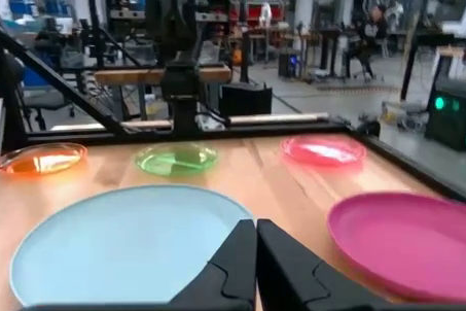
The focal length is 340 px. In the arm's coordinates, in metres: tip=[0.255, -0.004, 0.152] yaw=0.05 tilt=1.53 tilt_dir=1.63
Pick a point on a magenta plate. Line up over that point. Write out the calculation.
Magenta plate: at (440, 251)
Spot straight below the gripper: below the picture
Offset right in the picture ≈ 0.234 m
Offset up in the picture ≈ 0.221 m
Picture right, in the arm's axes = (cos(yaw), sin(yaw)) = (cos(0.05), sin(0.05)) = (0.999, 0.050)
Picture up, in the arm's axes = (-sin(yaw), cos(yaw)) = (-0.050, 0.999)
Move = offset right · picture right + offset up · picture up = 0.234 · (0.999, 0.050) + 0.221 · (-0.050, 0.999) = (0.223, 0.232) m
Target = tip + move = (0.255, -0.004) + (0.223, 0.232) = (0.478, 0.228) m
Length of the move = √(0.223² + 0.232²) = 0.322 m
Lined up to begin with (within 0.02 m)? 0.322 ≥ 0.02, so no
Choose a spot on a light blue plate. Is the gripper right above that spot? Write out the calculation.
Light blue plate: at (122, 247)
Spot straight below the gripper: below the picture
Offset right in the picture ≈ -0.119 m
Offset up in the picture ≈ 0.218 m
Picture right, in the arm's axes = (cos(yaw), sin(yaw)) = (cos(0.05), sin(0.05)) = (0.999, 0.050)
Picture up, in the arm's axes = (-sin(yaw), cos(yaw)) = (-0.050, 0.999)
Move = offset right · picture right + offset up · picture up = -0.119 · (0.999, 0.050) + 0.218 · (-0.050, 0.999) = (-0.130, 0.212) m
Target = tip + move = (0.255, -0.004) + (-0.130, 0.212) = (0.125, 0.208) m
Length of the move = √((-0.130)² + 0.212²) = 0.249 m
Lined up (within 0.02 m)? 0.249 ≥ 0.02, so no
